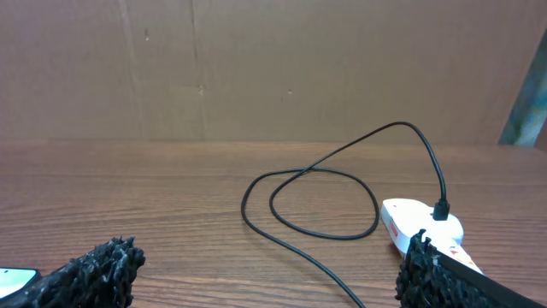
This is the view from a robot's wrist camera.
Distance from the fingertips to the phone: 350 mm.
